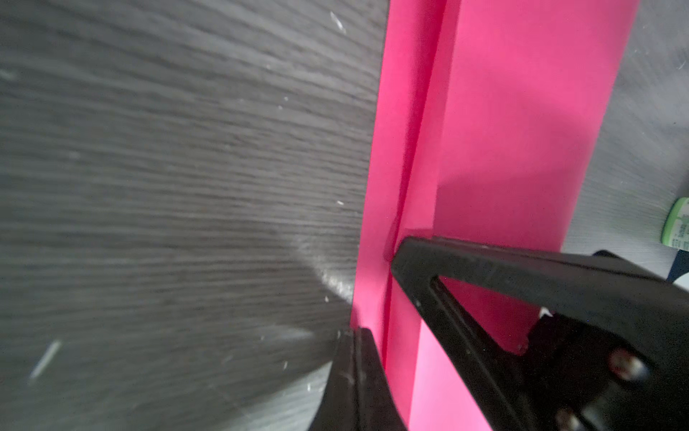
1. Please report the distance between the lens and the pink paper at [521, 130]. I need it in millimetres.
96 mm
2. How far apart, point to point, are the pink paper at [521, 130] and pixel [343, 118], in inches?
2.9 in
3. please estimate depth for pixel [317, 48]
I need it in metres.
0.064 m
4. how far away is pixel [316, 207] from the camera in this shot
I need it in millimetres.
75 mm
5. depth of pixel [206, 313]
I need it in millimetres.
67 mm
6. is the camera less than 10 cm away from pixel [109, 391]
yes
